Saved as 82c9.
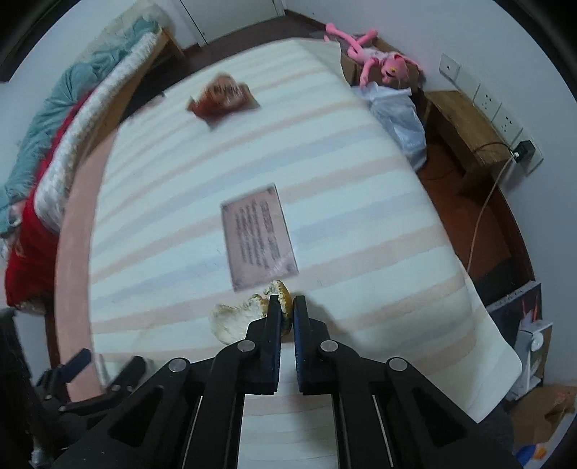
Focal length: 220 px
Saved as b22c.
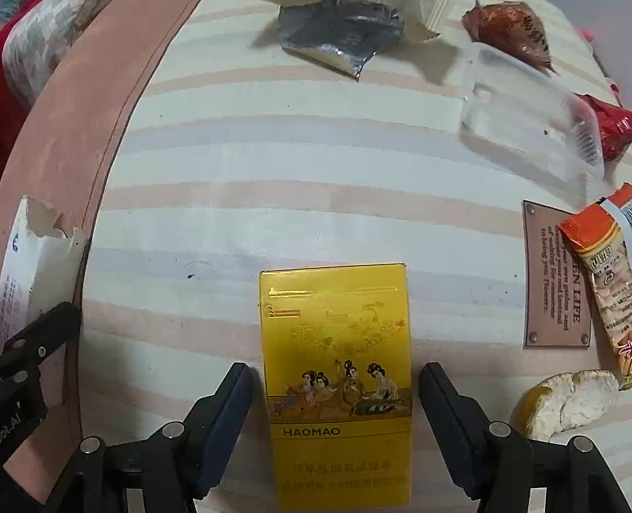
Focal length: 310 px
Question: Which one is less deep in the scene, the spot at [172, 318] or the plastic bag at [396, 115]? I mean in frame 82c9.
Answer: The spot at [172, 318]

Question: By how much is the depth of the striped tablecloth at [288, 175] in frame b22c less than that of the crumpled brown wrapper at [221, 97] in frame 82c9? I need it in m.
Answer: 0.054 metres

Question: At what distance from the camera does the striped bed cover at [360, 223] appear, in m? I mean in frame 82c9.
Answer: ~0.148 metres

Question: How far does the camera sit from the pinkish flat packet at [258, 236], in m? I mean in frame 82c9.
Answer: ~0.163 metres

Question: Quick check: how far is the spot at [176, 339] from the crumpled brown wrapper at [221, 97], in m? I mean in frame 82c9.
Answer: ~0.242 metres

